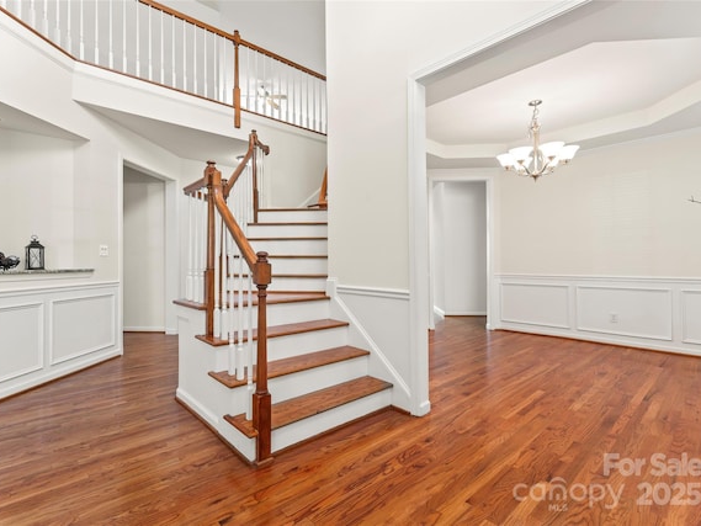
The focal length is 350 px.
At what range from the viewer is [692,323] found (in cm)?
409

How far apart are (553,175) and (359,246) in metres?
3.75

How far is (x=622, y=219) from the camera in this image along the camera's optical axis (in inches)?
178

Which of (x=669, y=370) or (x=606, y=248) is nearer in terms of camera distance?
(x=669, y=370)

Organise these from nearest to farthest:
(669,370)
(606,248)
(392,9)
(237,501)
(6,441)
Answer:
1. (237,501)
2. (6,441)
3. (392,9)
4. (669,370)
5. (606,248)

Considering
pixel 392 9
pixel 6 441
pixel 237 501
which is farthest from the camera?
pixel 392 9

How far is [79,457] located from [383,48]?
321 centimetres

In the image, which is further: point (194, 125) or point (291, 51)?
point (291, 51)

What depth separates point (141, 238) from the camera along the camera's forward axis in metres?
5.04

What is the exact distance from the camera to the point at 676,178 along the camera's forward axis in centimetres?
418

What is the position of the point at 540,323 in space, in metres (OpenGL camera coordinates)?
(2.69, -0.86, -5.17)

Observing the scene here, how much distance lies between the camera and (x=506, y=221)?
550 cm

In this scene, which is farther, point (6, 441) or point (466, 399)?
point (466, 399)

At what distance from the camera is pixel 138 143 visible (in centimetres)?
416

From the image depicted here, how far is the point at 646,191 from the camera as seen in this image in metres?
4.37

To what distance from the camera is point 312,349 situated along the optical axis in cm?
259

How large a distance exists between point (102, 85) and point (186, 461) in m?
3.59

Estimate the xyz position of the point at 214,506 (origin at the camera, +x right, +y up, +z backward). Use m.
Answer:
(-0.58, -1.03, -1.48)

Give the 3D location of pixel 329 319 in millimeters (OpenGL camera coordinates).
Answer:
(-179, -471, -2950)

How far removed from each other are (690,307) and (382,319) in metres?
3.85

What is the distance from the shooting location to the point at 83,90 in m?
3.31

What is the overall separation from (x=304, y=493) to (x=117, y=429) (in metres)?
1.34

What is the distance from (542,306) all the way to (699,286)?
5.22 feet
